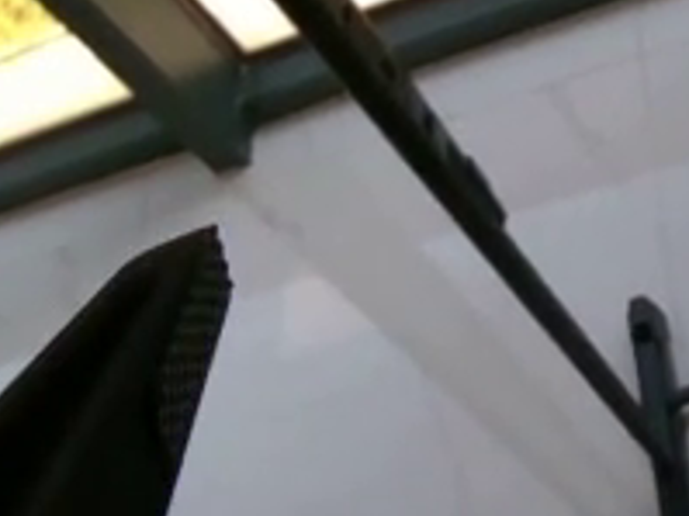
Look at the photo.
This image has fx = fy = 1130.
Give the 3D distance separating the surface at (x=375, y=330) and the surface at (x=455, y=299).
0.11m
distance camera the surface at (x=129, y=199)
1.79m
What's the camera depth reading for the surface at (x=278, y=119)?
1.71m
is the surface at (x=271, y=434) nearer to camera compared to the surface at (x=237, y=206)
Yes
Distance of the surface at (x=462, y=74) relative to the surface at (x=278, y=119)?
0.28m
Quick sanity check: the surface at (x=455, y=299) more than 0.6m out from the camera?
Yes
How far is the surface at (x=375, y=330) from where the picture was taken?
1.42m
